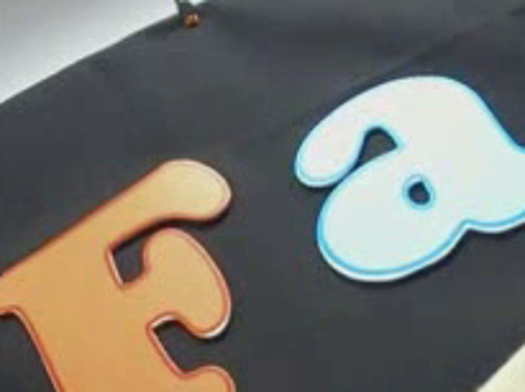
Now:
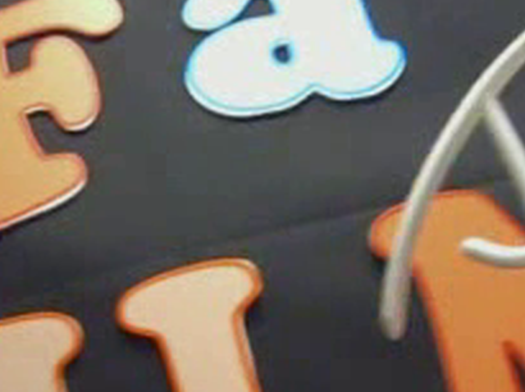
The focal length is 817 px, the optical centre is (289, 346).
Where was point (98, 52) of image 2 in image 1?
[214, 238]
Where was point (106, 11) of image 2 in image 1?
[210, 188]
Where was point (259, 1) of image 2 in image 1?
[376, 136]
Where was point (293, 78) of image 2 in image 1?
[438, 219]
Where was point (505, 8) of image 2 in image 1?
out of view
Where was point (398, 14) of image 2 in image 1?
out of view
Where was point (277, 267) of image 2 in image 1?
out of view
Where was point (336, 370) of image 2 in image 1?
out of view
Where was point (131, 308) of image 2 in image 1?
out of view
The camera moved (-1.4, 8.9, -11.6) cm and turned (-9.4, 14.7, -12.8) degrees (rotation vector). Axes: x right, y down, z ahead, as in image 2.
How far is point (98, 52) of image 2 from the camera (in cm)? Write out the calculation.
Same point in image 1: (214, 238)
Lens distortion: too large to triangulate
Depth by eye ≈ 85.5 cm
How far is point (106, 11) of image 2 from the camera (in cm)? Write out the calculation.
Same point in image 1: (210, 188)
Lens distortion: too large to triangulate
Depth by eye ≈ 85.4 cm
